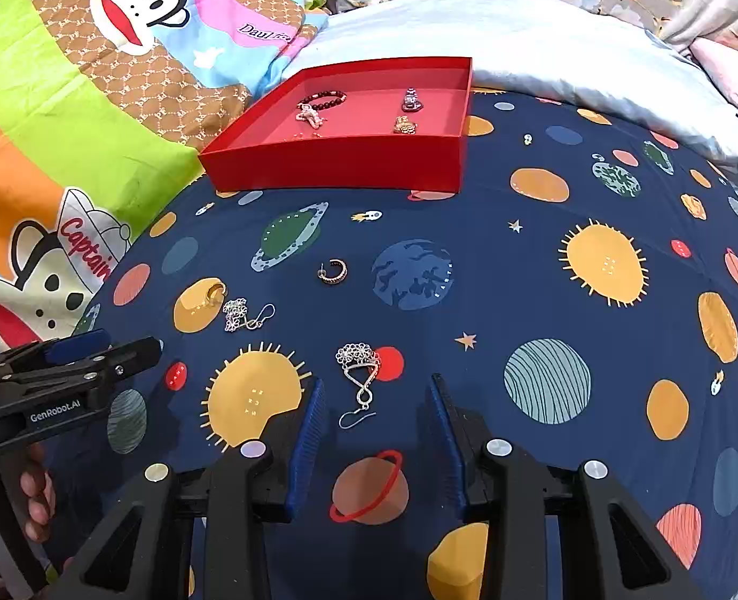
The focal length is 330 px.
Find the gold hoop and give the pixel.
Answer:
[214,293]

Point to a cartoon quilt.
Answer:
(79, 106)

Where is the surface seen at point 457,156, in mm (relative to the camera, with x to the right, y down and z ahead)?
(61, -100, 208)

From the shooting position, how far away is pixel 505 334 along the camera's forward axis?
0.170 metres

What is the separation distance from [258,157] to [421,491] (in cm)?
27.1

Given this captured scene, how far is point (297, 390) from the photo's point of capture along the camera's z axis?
174 millimetres

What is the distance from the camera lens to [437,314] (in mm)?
185

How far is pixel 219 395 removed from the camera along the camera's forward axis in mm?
179

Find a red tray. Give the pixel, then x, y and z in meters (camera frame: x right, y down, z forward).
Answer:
[330, 162], at (-0.030, -0.108, 0.244)

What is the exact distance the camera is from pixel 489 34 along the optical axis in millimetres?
436

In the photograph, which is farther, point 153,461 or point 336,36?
point 336,36

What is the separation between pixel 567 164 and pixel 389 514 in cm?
30.3

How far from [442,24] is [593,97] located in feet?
1.366

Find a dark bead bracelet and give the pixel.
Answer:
(328, 99)

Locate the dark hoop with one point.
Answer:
(333, 270)

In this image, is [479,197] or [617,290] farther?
[479,197]

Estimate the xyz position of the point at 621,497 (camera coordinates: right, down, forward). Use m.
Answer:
(0.060, 0.047, 0.050)

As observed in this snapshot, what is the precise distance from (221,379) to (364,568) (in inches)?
5.31

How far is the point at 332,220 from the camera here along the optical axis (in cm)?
24.3

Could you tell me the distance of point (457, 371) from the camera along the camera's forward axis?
6.47 inches

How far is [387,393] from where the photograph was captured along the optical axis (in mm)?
165

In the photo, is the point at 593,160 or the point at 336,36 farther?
the point at 336,36
